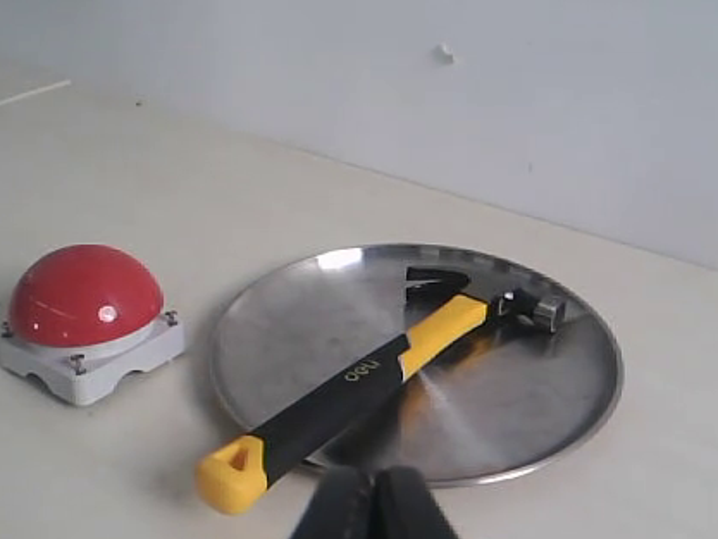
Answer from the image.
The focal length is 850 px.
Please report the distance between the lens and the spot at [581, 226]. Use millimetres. It's about 702 mm away.
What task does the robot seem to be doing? It may be about to pick up the hammer or use it to press the red button, but the photo alone doesn't make the task certain.
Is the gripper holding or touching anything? No, the gripper doesn't appear to be holding or touching anything.
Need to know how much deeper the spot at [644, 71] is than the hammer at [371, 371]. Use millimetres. Something like 148 mm.
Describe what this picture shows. A yellow and black claw hammer rests on a round metal plate on a pale surface, beside a red dome button on a white base, with dark gripper tips at the bottom edge.
